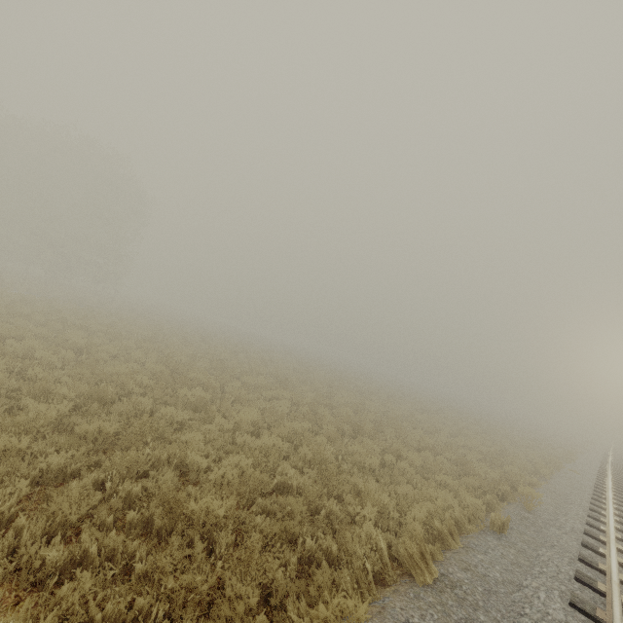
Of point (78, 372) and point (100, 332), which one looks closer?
point (78, 372)

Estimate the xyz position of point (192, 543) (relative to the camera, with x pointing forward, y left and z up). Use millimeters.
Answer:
(4211, 1612, -3138)

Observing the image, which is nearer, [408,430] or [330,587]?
[330,587]

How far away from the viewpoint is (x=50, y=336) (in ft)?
37.8

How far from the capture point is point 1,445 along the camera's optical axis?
13.8ft

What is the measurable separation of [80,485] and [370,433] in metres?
9.45

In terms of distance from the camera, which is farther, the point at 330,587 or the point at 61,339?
the point at 61,339

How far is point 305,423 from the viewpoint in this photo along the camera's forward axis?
997 cm

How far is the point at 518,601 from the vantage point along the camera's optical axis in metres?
4.41

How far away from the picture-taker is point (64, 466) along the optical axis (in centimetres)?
477

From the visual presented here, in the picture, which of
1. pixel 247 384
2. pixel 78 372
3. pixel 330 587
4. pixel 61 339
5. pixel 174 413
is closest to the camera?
pixel 330 587

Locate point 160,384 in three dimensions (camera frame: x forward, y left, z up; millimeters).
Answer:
(9242, 4491, -2152)

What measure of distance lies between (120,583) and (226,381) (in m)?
9.51

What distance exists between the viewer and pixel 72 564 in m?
3.39

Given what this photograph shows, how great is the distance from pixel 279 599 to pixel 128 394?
6.76 metres

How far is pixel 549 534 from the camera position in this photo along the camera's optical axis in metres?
7.16

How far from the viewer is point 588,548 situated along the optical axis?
21.9ft

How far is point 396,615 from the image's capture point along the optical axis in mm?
3574

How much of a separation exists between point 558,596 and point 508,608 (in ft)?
3.57

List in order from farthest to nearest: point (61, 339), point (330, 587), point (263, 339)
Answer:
point (263, 339), point (61, 339), point (330, 587)
